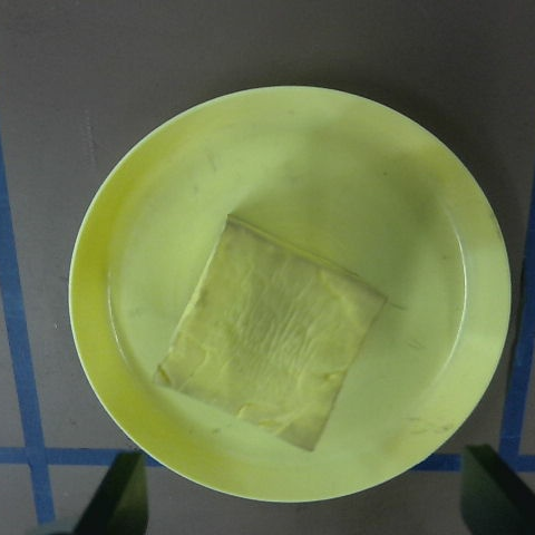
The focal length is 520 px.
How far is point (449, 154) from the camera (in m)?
0.204
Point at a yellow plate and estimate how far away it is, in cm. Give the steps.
Pixel: (323, 167)
Endpoints: (70, 294), (509, 294)
Apparent span = 509 - 70 = 439 px
Actual span ≈ 18.9 cm
Depth = focal length · actual span / apparent span = 520 · 18.9 / 439 = 22.4 cm
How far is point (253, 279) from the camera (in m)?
0.189
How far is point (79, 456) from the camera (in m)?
0.268
